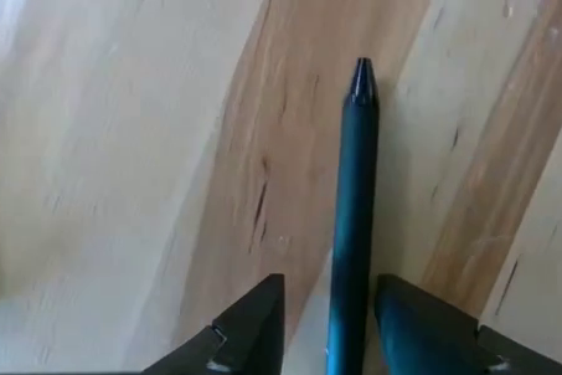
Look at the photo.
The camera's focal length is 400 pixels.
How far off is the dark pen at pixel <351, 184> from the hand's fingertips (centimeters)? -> The Euclidean distance from the gripper fingertips to the dark pen at pixel <351, 184> is 3.2 cm.
